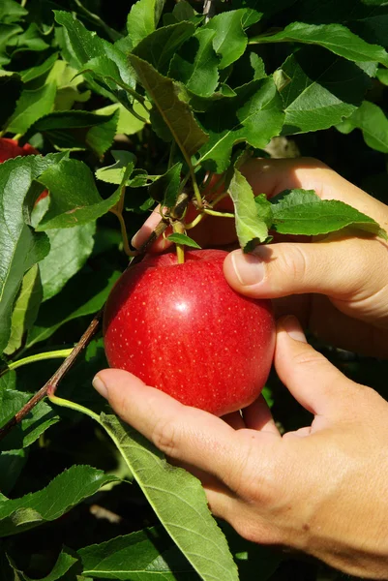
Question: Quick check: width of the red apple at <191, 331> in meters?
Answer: 0.076 meters

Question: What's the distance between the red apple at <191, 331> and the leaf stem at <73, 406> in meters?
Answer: 0.061 meters

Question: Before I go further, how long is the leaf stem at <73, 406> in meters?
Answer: 0.024 meters

